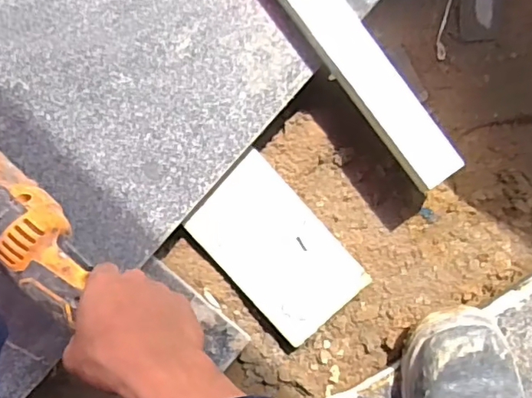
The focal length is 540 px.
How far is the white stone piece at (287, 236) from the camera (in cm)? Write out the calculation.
Endpoints: (219, 184), (336, 313)
Physical size ≈ 17.5 cm
Size in pixels = √((336 - 219)² + (313 - 184)²) = 174 px
Distance from the camera = focal length · physical size / size in pixels = 540 · 17.5 / 174 = 54.3 cm
